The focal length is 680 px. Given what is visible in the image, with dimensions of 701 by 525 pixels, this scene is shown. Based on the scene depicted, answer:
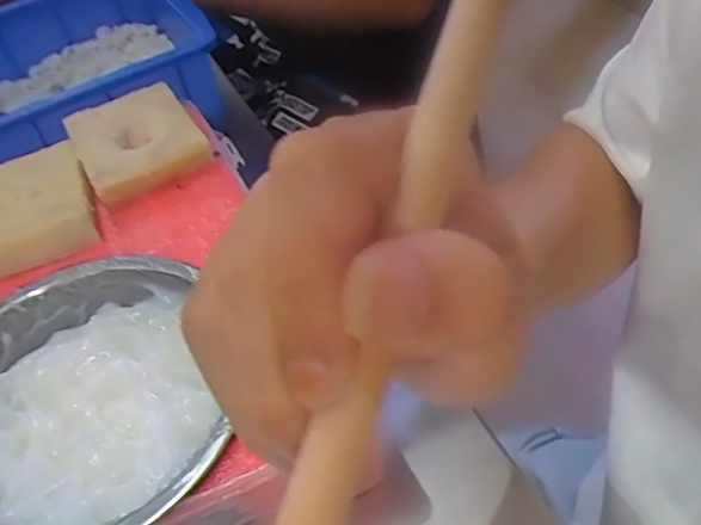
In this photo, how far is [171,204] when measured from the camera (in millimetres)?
407

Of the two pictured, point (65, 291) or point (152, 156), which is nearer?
point (65, 291)

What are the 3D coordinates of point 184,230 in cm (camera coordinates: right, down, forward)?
(-9.6, -1.8, 39.1)

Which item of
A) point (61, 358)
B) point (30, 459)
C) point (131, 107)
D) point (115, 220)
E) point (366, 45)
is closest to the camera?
point (30, 459)

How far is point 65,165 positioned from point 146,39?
0.773 feet

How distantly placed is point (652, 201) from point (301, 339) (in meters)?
0.25

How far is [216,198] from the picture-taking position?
40.0 centimetres

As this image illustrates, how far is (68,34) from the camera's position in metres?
0.59

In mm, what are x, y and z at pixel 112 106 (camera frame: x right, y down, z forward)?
(-157, -103, 446)

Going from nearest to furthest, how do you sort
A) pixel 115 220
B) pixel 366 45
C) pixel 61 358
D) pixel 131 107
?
pixel 61 358 < pixel 115 220 < pixel 131 107 < pixel 366 45

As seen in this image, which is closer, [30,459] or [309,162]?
[309,162]

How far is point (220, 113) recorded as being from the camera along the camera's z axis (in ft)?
1.91

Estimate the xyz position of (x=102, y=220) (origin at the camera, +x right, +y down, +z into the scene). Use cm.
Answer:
(-14.8, -2.5, 40.2)

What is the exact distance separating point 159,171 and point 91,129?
65mm

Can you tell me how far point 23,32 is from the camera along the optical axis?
57.8 cm

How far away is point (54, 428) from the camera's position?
32.3cm

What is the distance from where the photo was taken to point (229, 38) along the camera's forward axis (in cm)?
89.2

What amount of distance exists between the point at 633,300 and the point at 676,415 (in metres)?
0.07

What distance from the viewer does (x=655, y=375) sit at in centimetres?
36.5

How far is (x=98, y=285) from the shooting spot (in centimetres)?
37.5

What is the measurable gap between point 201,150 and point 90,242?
9.0 cm

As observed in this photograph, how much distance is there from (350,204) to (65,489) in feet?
0.82

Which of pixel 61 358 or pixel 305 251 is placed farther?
pixel 61 358
